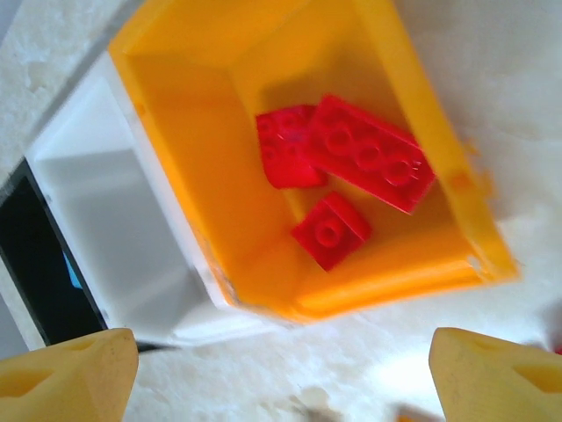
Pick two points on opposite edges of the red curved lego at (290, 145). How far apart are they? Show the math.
Physical size ≈ 4.4 cm
Opposite edges: (284, 109), (297, 187)
Size in the image = sqrt((297 - 284)^2 + (187 - 109)^2) = 79 px
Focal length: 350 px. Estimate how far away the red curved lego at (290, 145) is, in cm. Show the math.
Distance from the camera = focal length * physical size / size in the image = 350 * 4.4 / 79 = 19.5 cm
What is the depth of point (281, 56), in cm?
20.1
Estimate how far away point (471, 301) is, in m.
0.19
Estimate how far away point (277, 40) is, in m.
0.20
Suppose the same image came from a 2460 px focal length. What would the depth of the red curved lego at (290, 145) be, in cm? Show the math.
Distance from the camera = focal length * physical size / size in the image = 2460 * 4.4 / 79 = 137.0 cm
